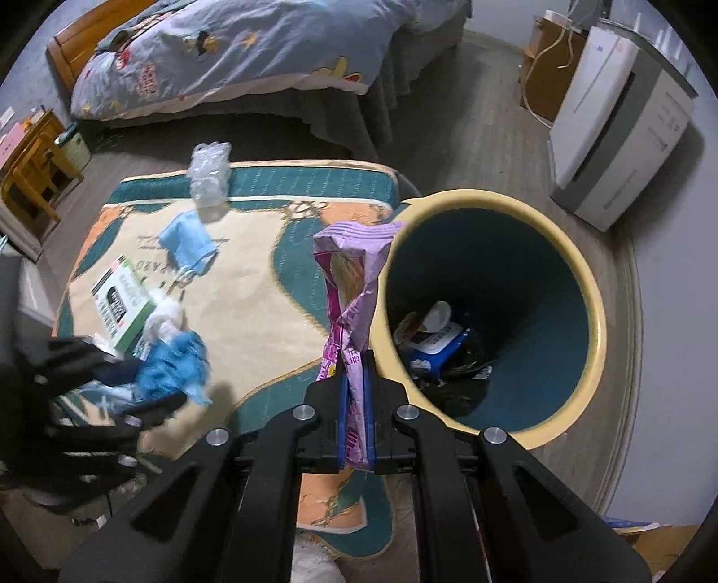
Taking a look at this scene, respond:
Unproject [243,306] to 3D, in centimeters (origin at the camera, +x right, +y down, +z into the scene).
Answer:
(-10.9, 1.2, 25.3)

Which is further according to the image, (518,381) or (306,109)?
(306,109)

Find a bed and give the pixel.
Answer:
[234,50]

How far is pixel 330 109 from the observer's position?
455mm

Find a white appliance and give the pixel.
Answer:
(615,135)

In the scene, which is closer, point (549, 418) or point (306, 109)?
point (549, 418)

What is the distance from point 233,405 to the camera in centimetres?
21.3

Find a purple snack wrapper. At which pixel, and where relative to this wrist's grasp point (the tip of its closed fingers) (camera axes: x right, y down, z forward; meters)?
[352,287], offset (-0.002, -0.039, -0.029)

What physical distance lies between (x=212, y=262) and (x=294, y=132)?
0.64 m

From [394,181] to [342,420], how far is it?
306 mm

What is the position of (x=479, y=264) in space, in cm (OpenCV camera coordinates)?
(16.4, -3.9, 33.8)

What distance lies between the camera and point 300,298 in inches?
9.97

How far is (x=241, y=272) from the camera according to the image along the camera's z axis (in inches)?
10.58

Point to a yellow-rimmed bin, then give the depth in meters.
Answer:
(584, 287), 0.227 meters

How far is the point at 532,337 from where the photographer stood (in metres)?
0.32

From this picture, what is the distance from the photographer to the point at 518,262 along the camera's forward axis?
0.30 metres

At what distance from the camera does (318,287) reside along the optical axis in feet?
0.84

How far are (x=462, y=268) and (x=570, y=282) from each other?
0.15 meters

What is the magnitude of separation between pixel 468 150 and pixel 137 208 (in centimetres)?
83.6

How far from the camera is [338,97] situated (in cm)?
43.2

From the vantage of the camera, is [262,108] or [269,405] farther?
[262,108]
